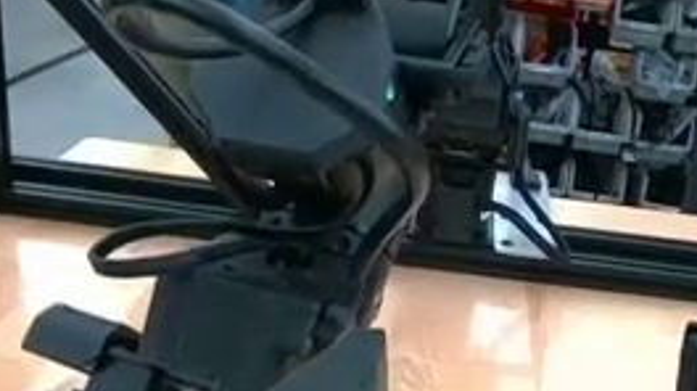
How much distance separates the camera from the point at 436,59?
1.078 feet

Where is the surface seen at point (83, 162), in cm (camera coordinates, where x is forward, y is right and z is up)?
(76.1, -22.4, 2.7)

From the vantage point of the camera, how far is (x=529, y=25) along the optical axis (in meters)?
2.211

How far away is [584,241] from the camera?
0.668 m

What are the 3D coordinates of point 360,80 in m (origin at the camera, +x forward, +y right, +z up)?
(0.264, 0.004, 0.035)

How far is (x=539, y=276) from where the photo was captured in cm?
62.9

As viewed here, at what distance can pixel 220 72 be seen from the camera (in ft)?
0.874

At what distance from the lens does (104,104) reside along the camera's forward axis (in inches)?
126.95

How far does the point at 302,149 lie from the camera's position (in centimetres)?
26.0

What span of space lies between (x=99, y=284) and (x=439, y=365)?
234 millimetres

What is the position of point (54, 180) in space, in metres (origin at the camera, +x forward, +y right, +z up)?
(0.702, -0.228, 0.011)

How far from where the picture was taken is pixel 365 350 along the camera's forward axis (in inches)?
3.84

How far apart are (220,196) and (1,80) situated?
176mm

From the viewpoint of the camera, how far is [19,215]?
2.211ft
